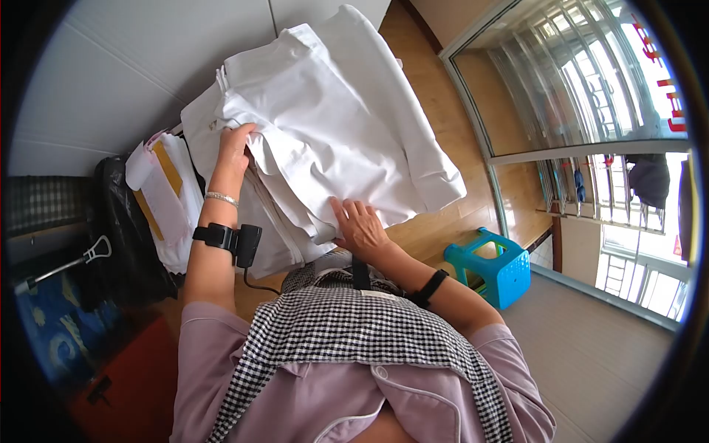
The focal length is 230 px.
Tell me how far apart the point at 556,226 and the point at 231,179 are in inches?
99.46

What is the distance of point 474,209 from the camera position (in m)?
1.47

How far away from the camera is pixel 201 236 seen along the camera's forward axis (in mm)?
292

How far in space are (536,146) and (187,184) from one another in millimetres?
2234

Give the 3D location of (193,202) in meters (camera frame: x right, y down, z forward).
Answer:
(-0.392, -0.020, 0.462)

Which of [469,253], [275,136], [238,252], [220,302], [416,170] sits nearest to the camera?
[220,302]

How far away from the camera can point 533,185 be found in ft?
4.83

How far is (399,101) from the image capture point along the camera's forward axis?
439 mm

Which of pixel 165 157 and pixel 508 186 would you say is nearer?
pixel 165 157

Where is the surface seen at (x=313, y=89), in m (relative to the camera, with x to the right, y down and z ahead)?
(-0.080, -0.257, 0.424)

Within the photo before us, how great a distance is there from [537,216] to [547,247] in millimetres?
424

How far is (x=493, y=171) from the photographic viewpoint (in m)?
1.43

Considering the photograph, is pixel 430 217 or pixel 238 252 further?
pixel 430 217

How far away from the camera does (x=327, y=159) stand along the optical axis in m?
0.45

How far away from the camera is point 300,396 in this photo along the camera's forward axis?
0.14 m

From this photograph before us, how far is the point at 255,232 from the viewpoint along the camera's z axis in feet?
1.08

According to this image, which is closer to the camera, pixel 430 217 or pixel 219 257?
pixel 219 257

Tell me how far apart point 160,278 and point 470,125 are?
189.9cm

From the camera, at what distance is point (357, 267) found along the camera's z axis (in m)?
0.47

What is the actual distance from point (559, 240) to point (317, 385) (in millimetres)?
2455

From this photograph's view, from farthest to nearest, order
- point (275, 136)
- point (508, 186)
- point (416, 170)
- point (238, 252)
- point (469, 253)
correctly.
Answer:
point (508, 186) → point (469, 253) → point (416, 170) → point (275, 136) → point (238, 252)

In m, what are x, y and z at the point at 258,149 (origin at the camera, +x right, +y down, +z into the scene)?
(-0.174, -0.114, 0.386)

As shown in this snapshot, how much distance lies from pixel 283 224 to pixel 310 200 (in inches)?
3.75
